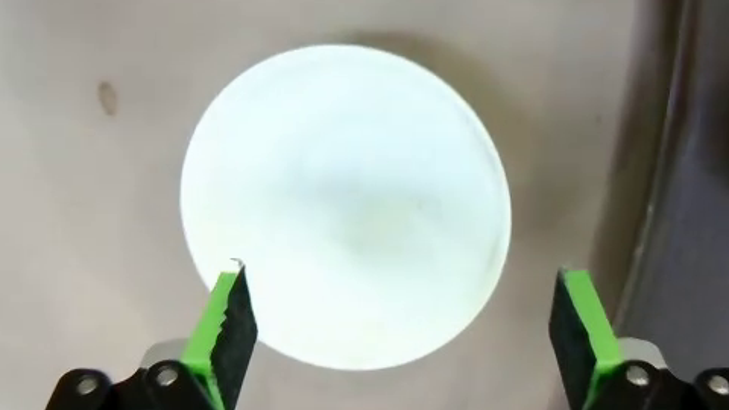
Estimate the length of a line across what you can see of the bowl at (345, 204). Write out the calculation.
True size ≈ 11.4 cm
Opposite edges: (227, 85), (467, 324)
Size in pixels = √((467 − 227)² + (324 − 85)²) = 339 px
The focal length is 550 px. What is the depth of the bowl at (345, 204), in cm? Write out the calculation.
Distance from the camera = focal length × true size / size in pixels = 550 × 11.4 / 339 = 18.5 cm
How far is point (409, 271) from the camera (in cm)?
18.4
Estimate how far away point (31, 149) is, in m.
0.252
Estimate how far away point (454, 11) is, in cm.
20.9
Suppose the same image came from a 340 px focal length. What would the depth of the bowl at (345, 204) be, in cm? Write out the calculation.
Distance from the camera = focal length × true size / size in pixels = 340 × 11.4 / 339 = 11.4 cm
